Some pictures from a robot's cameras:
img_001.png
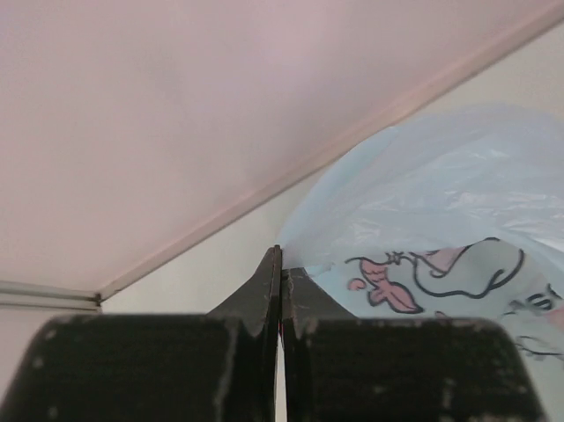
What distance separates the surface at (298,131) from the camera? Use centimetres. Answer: 51.6cm
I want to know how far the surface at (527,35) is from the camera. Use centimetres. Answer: 50.8cm
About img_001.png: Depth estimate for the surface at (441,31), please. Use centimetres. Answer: 46.6cm
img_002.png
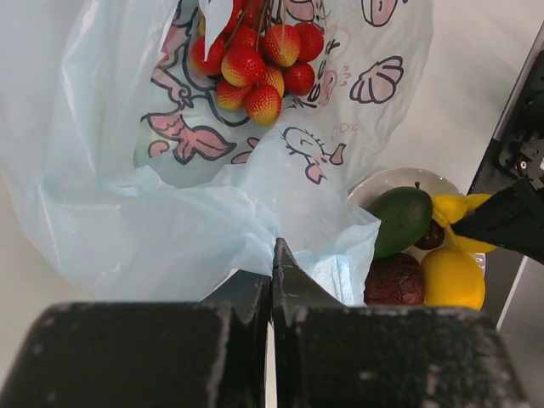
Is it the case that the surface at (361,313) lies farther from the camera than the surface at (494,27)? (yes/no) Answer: No
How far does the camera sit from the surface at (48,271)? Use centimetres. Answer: 31.9cm
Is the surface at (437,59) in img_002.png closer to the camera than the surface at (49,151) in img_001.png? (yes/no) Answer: No
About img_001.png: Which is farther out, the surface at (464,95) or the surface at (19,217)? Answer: The surface at (464,95)
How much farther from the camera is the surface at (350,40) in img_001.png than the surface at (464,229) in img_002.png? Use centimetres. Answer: 9.1cm
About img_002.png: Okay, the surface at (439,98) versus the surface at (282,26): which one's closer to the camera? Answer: The surface at (282,26)
